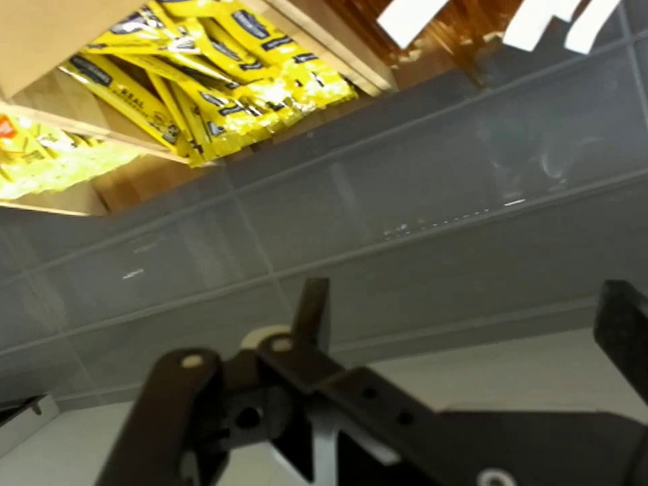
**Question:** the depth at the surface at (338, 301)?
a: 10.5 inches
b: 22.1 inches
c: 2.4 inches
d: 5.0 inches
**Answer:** b

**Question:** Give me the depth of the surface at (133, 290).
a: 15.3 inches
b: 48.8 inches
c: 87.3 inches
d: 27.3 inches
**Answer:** d

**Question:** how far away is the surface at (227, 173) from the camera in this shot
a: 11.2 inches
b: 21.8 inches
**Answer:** b

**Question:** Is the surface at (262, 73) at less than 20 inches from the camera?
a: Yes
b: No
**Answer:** a

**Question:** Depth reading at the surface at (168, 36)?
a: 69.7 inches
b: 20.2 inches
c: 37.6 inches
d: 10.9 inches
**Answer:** d

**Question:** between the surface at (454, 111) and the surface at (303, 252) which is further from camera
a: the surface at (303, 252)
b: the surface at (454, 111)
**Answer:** a

